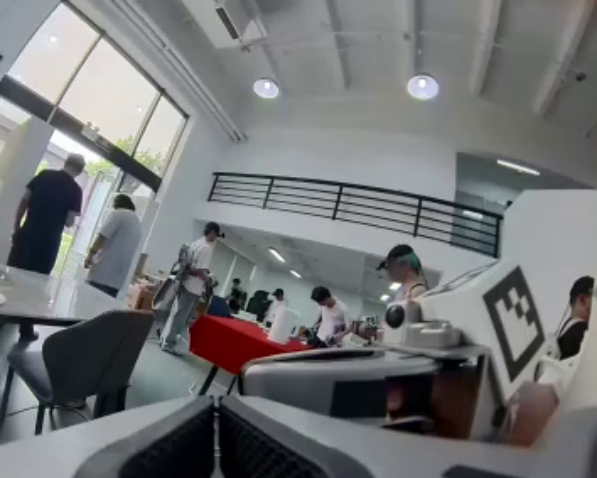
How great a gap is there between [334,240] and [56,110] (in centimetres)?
528.7

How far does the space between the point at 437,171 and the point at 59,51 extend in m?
6.963

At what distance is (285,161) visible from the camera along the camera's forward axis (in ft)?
19.423

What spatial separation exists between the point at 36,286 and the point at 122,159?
4.220m

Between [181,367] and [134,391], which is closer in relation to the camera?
[134,391]

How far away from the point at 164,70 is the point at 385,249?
543.4 cm

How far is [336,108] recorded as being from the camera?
6.089 meters

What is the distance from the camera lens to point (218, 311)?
365.2 cm

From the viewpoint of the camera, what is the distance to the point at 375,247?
478.0 cm

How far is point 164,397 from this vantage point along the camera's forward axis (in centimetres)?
171.1

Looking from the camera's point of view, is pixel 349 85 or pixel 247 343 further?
pixel 349 85

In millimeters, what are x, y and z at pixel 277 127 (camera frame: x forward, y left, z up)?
(6313, 421, 2811)

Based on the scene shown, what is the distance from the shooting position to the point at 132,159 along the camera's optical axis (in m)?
4.122

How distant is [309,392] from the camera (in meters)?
0.123

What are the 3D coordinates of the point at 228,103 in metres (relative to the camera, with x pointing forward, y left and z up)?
(6.109, 1.609, 3.544)

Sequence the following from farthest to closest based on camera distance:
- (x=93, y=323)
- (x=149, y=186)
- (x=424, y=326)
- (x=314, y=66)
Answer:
(x=314, y=66)
(x=149, y=186)
(x=93, y=323)
(x=424, y=326)

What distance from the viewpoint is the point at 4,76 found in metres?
1.655

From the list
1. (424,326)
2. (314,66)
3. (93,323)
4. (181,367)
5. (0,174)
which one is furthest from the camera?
(314,66)

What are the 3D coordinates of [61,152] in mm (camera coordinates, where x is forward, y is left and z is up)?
(2843, 3633, 1561)

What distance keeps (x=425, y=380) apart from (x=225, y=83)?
7198mm

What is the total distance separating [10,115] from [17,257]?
9.208 feet

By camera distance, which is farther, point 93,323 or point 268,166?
point 268,166

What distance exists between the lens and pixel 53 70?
2.358 metres
